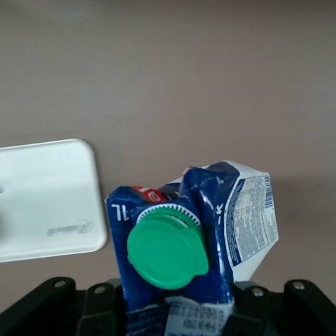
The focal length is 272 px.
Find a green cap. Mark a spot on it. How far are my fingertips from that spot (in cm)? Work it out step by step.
Where the fingertips would meet: at (186, 267), depth ≈ 16.4 cm
Green cap: at (166, 249), depth ≈ 9.4 cm
Forward = object depth - fingertip depth = 9.4 - 16.4 = -7.0 cm
Right of the fingertips ≈ -0.2 cm
Down from the fingertips ≈ -3.2 cm
Straight-line distance = √(forward² + right² + down²) = √((-7.0)² + (-0.2)² + (-3.2)²) = 7.7 cm
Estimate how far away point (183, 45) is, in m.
0.488
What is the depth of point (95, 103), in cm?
50.2
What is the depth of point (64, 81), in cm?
49.8
